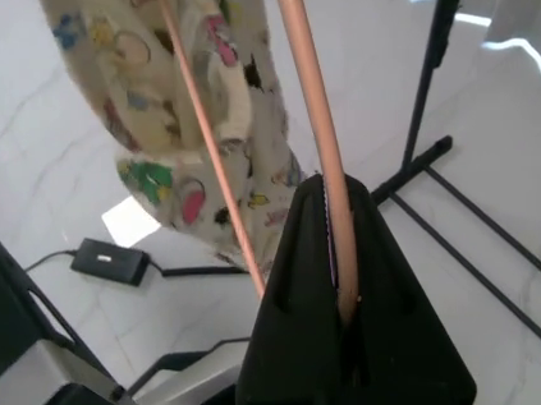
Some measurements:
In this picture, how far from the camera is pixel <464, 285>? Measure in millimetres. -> Roughly 1058 millimetres.
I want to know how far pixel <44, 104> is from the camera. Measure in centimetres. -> Roughly 152.5 centimetres.
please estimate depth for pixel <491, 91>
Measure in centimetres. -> Roughly 131.0 centimetres.
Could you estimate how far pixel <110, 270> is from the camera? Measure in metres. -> Roughly 1.186 metres.
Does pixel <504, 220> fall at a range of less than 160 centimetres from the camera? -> Yes.
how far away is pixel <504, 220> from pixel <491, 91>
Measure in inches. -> Roughly 18.3 inches.
